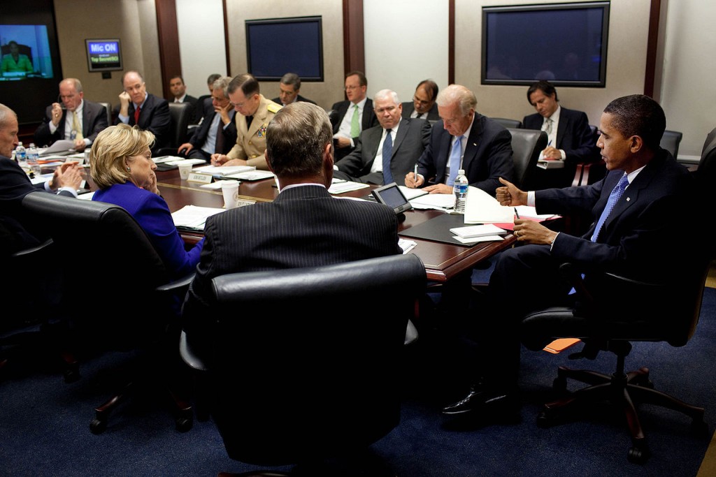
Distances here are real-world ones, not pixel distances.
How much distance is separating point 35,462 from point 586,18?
17.5 ft

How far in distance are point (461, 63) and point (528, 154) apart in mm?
2780

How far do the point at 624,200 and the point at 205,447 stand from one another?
6.31ft

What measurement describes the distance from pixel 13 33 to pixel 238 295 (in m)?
7.95

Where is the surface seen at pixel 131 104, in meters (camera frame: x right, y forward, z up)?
(-2.26, 6.44, 1.34)

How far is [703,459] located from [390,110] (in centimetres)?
299

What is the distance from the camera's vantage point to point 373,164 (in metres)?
4.91

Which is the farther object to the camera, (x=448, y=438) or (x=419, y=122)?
(x=419, y=122)

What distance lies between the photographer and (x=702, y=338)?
354cm

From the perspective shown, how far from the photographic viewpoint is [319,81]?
7.56m

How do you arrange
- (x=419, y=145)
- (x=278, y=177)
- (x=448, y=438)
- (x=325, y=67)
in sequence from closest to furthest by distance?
(x=278, y=177) < (x=448, y=438) < (x=419, y=145) < (x=325, y=67)

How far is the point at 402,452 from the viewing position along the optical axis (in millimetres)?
2562

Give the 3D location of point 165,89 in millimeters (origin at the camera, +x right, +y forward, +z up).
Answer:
(-2708, 9086, 2093)

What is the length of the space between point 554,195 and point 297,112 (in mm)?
1670

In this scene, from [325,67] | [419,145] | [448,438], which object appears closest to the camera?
[448,438]

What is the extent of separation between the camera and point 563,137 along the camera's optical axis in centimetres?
554

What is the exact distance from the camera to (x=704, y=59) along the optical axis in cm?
523

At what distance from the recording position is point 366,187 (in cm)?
385

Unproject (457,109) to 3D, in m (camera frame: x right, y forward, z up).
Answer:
(0.59, 3.82, 0.76)

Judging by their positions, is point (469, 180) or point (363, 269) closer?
point (363, 269)

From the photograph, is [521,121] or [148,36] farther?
[148,36]

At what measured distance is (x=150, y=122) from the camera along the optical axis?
20.2ft

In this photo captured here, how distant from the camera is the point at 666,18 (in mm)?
5387
